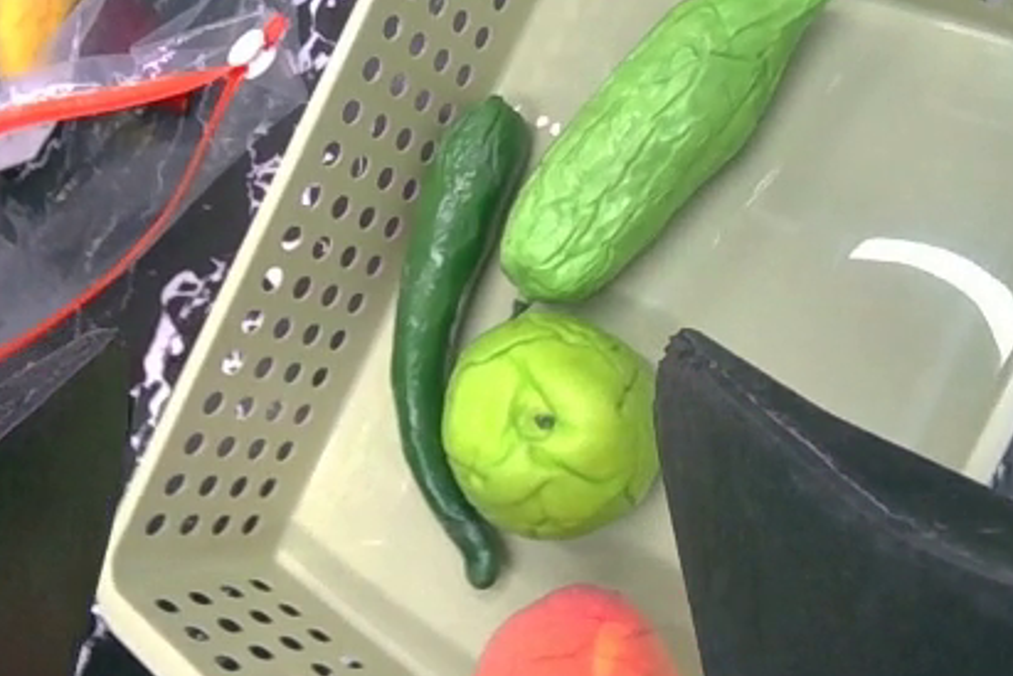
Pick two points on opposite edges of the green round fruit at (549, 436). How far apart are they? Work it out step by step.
Physical size ≈ 6.3 cm
Opposite edges: (549, 314), (549, 536)
Size in the image = 536 - 314 = 222 px
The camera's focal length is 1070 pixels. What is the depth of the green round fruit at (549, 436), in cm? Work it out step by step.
Depth = focal length * physical size / size in the image = 1070 * 6.3 / 222 = 30.4 cm
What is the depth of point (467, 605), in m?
0.36
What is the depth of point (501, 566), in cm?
35.4
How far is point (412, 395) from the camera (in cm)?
35.6
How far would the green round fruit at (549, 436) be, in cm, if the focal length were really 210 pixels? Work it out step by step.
Depth = focal length * physical size / size in the image = 210 * 6.3 / 222 = 6.0 cm
